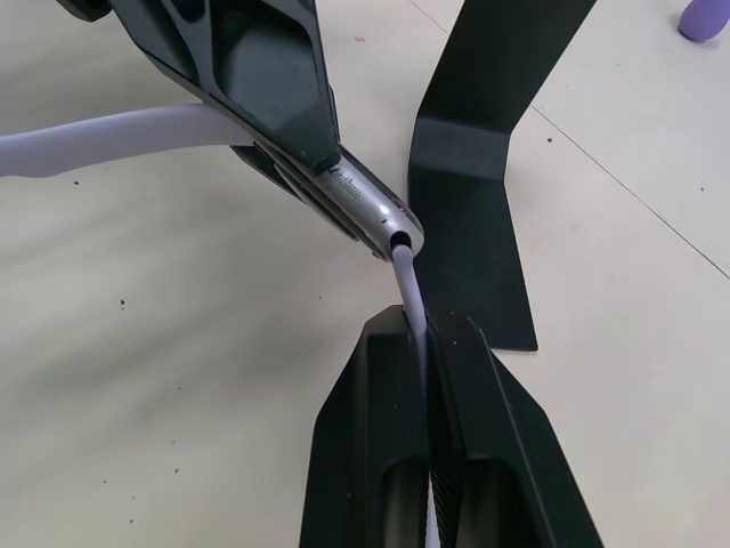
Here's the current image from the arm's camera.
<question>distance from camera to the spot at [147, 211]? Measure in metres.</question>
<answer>0.182 metres</answer>
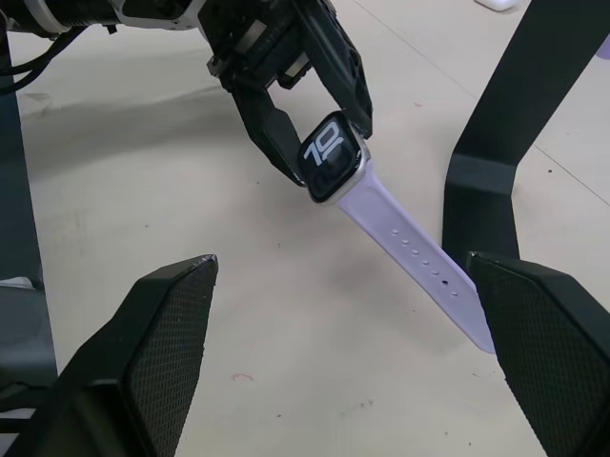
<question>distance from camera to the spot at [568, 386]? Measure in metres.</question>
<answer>0.064 metres</answer>
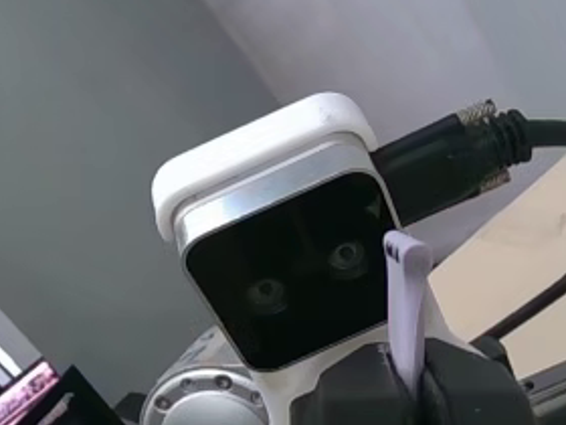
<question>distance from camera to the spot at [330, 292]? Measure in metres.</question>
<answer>0.159 metres</answer>
